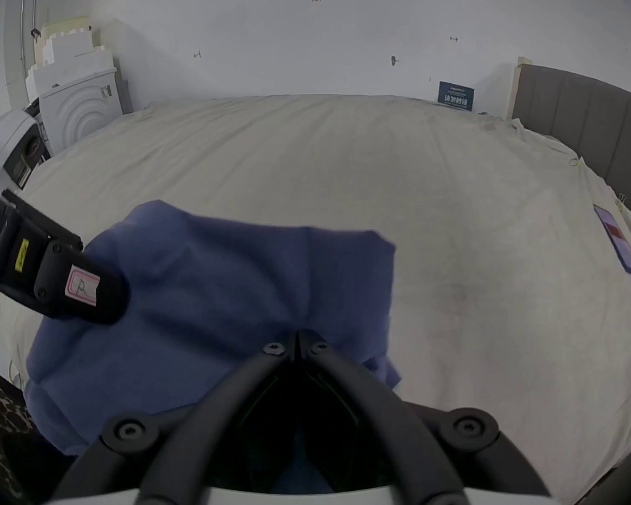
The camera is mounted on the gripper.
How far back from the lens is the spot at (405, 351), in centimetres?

approximately 13.5 cm

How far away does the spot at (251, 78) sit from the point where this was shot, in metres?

approximately 0.917 m

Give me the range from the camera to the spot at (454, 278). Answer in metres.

approximately 0.173 m

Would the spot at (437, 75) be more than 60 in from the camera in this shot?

no

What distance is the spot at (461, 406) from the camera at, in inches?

approximately 4.2 in

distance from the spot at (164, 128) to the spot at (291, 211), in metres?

approximately 0.558 m

